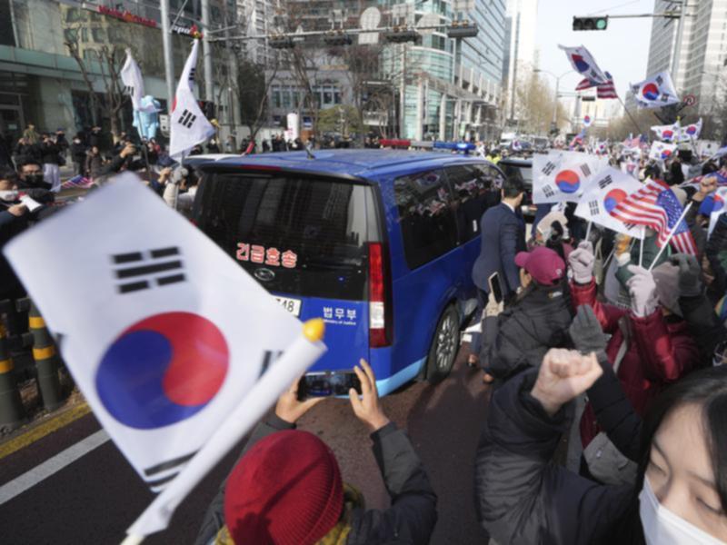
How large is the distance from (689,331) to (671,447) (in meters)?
1.57

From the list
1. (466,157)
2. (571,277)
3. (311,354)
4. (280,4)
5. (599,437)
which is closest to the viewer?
(311,354)

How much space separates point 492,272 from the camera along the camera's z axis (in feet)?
14.7

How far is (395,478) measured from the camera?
5.05 ft

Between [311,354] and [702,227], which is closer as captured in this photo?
[311,354]

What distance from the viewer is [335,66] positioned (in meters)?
36.6

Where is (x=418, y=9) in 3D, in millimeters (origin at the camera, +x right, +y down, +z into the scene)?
(5994, -28682, 52781)

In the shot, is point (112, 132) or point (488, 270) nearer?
point (488, 270)

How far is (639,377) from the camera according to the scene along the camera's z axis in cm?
232

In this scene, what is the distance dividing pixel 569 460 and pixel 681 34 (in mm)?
15851

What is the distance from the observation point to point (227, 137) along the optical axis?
24.2 m

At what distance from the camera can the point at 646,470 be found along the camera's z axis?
3.74 ft

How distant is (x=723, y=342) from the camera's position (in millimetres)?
2115

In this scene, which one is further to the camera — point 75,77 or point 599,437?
point 75,77

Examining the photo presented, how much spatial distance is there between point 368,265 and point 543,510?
2063mm

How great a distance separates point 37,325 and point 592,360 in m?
4.09

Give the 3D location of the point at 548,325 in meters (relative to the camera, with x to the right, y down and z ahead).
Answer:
(1.13, 0.32, 2.95)

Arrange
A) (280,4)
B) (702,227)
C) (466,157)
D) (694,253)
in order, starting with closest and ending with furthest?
(694,253) → (466,157) → (702,227) → (280,4)

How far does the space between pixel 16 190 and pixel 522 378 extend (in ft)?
17.8

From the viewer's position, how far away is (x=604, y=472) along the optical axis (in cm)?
210

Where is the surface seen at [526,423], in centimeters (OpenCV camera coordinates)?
(46, 43, 137)

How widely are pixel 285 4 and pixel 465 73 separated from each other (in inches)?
2421

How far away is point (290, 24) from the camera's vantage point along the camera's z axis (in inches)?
872
